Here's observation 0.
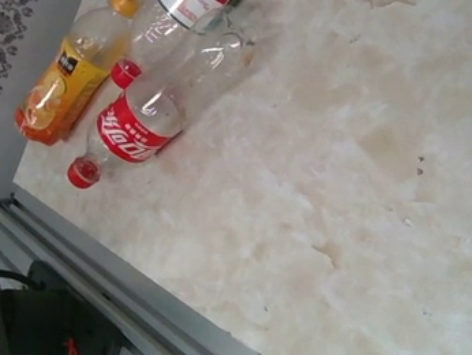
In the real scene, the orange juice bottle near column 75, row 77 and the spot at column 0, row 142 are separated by 25.8 cm, point to point.
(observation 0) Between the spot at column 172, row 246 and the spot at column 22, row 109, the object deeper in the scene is the spot at column 22, row 109.
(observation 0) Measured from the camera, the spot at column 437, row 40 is 33.8 cm away.
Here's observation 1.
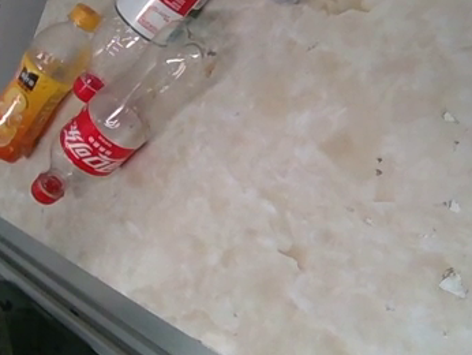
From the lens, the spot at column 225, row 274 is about 40.9 cm away.
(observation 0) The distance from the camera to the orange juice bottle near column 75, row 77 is 59.8 cm.
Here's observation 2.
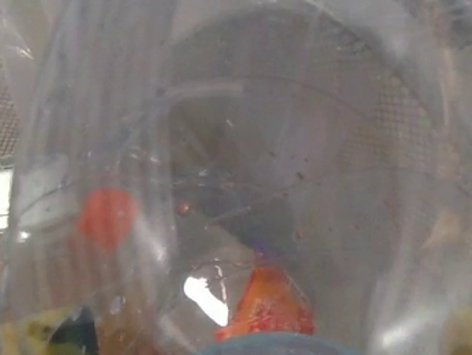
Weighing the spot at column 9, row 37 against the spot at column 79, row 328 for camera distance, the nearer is the spot at column 79, row 328.
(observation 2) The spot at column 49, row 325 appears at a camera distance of 8.6 cm.
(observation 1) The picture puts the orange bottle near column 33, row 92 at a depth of 59.6 cm.
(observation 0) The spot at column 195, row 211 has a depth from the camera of 46.8 cm.
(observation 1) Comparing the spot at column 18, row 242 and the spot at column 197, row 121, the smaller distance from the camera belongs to the spot at column 197, row 121.
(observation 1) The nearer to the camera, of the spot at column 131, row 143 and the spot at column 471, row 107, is the spot at column 471, row 107.
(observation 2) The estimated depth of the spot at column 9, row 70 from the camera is 21.3 cm.
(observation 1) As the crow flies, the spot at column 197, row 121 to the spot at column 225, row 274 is 13.8 cm.
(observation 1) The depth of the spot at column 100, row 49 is 53.3 cm.
